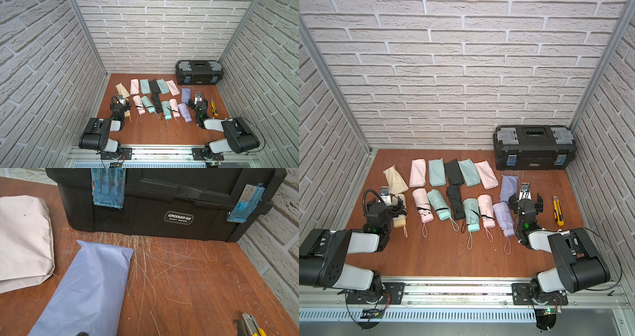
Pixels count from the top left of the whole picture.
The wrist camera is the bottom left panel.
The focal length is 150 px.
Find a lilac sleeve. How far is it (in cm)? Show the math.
Pixel: (86, 304)
Edge pixels: (47, 305), (119, 320)
Span in the image = √((119 - 47)² + (320 - 305)²) = 74 px
Physical span ≈ 8.1 cm
Distance from the camera = focal length × physical span / span in the image = 150 × 8.1 / 74 = 16.4 cm
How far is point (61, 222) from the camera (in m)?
0.280
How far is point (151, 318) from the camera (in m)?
0.204
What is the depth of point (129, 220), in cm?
27.4
